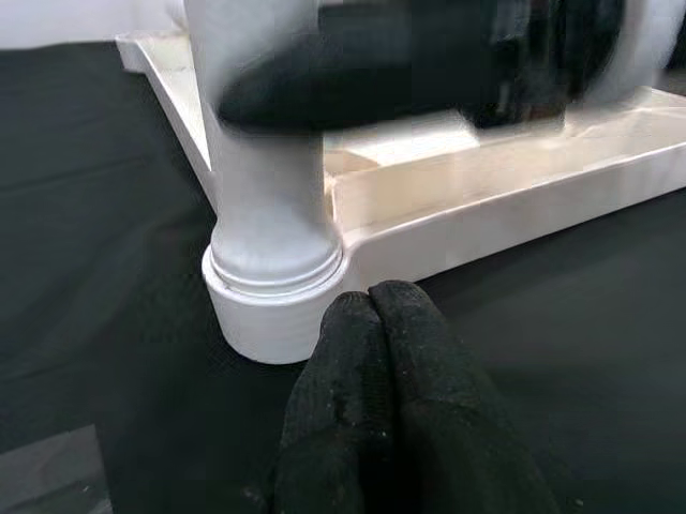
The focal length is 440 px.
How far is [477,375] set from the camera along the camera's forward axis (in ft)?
0.207

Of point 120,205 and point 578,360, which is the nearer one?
point 578,360

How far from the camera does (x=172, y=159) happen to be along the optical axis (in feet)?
0.992

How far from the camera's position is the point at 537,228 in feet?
0.718

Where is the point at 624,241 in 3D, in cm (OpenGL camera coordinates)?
(14.5, 0.7, -22.6)

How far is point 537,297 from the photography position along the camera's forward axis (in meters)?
0.192

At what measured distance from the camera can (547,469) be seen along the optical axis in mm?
127

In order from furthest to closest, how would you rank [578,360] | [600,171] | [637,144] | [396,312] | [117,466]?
[637,144] > [600,171] > [578,360] > [117,466] > [396,312]

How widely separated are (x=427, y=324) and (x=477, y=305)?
4.77 inches

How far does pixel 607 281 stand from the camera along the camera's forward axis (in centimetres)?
20.3

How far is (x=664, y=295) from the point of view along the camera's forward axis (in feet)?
0.647

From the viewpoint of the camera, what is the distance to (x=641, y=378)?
161 millimetres

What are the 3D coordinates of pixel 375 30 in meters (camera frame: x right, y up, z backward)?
(0.006, 0.050, -0.097)

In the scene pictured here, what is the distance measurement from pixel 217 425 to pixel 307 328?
0.043 metres

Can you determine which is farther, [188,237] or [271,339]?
[188,237]

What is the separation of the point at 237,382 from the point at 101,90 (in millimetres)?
394

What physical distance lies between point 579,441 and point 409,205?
13.6 centimetres

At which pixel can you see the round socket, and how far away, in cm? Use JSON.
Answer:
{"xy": [274, 301], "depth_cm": 13.7}
